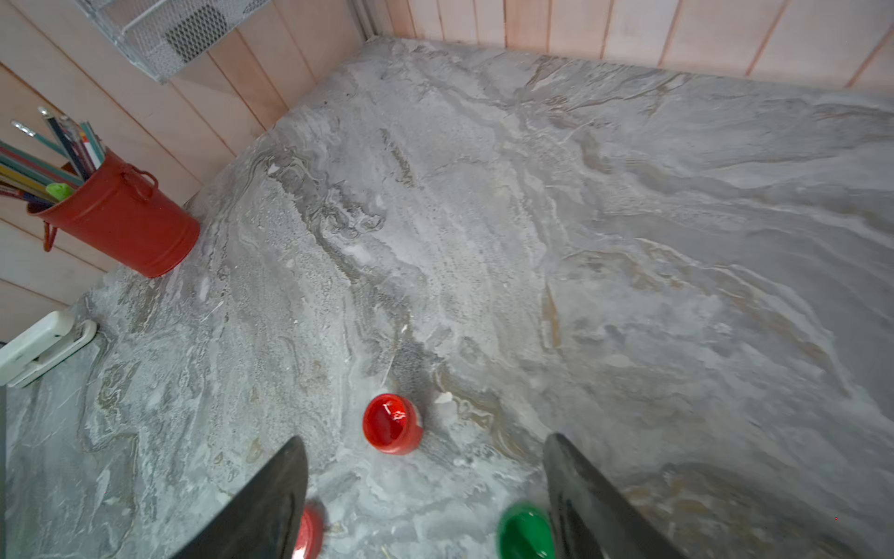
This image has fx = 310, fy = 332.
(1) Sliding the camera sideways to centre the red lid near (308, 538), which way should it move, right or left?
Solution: Left
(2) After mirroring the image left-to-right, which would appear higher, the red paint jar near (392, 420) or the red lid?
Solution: The red paint jar
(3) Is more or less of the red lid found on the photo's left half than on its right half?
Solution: More
